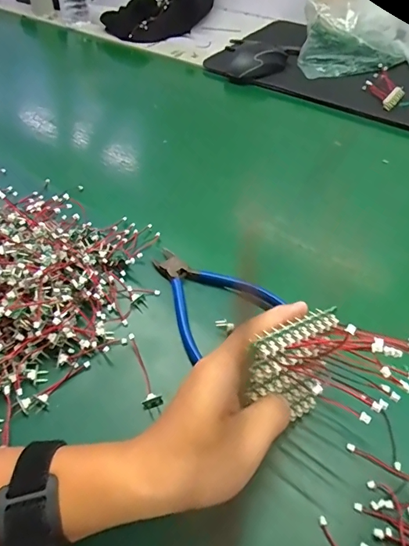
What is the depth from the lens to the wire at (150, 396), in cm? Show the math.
Edge pixels: (130, 333), (155, 408)
Physical size across the line of sight ≈ 6.5 cm
Apparent size = √((155 − 130)² + (408 − 333)²) = 79 px
Focal length ≈ 410 px
Distance = focal length × physical size ÷ apparent size = 410 × 6.5 ÷ 79 = 33.7 cm
